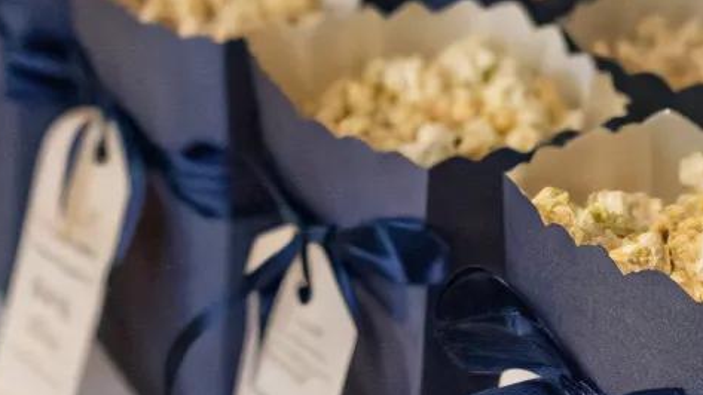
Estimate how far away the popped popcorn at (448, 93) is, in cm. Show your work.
Edge pixels: (313, 117), (563, 90)
Actual size ≈ 10.8 cm
Apparent size = sqrt((563 - 313)^2 + (117 - 90)^2) = 251 px
Focal length ≈ 1810 px
Distance = focal length * actual size / apparent size = 1810 * 10.8 / 251 = 77.9 cm
